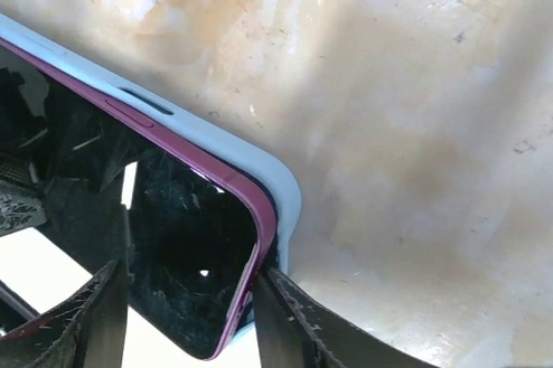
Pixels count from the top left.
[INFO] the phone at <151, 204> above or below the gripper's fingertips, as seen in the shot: Above
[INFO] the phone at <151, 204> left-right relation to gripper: Left
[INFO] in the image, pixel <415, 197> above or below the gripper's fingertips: Above
